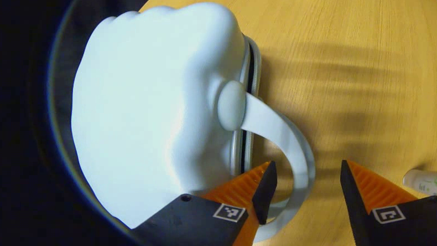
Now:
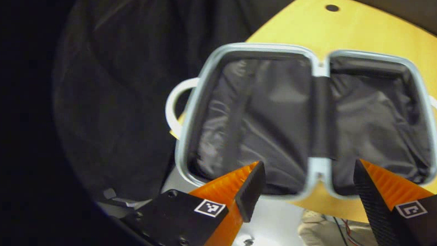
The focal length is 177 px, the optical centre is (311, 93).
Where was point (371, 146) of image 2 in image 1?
hidden
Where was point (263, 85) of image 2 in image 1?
hidden
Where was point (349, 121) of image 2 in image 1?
hidden
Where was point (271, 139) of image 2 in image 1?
hidden
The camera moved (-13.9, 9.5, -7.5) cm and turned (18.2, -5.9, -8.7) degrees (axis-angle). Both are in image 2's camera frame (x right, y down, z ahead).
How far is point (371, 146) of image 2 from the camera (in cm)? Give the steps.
Same point in image 1: hidden, so can't triangulate
Depth ~ 32.3 cm
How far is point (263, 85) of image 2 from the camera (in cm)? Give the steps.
Same point in image 1: hidden, so can't triangulate
Depth ~ 33.0 cm
